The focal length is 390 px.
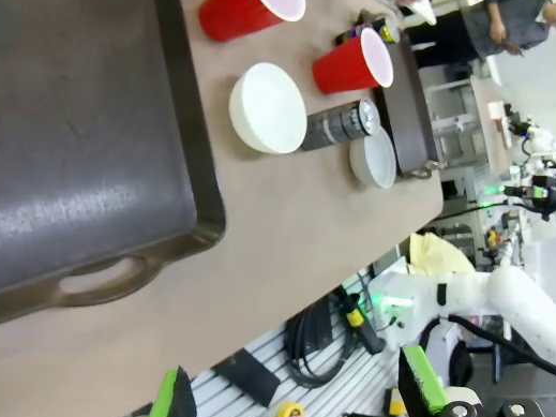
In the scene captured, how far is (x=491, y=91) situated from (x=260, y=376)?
2.65m

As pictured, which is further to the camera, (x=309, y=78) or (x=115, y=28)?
(x=309, y=78)

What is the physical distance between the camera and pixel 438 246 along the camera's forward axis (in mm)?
2057

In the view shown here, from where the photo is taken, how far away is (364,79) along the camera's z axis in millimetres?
549

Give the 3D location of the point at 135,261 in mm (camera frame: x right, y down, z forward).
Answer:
(-134, 49, 347)

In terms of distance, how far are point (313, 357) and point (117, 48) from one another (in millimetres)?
662

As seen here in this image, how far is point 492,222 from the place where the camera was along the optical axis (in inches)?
99.82

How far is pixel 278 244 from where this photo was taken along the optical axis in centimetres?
50.9

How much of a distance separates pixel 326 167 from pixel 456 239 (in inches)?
92.49

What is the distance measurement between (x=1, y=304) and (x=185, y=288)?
19.7cm

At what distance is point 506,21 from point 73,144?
7.652 feet

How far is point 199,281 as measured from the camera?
413 millimetres

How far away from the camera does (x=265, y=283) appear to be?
48.4 centimetres

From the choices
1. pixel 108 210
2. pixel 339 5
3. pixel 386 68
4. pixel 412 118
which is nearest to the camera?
pixel 108 210

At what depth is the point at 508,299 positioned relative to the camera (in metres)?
0.74

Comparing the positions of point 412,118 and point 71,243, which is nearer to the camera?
point 71,243

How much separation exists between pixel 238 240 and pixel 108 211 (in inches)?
6.62

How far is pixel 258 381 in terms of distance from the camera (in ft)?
2.03

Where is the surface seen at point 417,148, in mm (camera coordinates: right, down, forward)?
(347, -150, 920)

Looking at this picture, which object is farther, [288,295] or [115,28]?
[288,295]

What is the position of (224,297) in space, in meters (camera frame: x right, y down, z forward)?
(-0.061, 0.102, 0.435)

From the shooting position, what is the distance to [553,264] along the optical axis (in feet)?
7.68

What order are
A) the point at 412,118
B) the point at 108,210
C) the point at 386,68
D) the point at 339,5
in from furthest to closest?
the point at 412,118, the point at 339,5, the point at 386,68, the point at 108,210
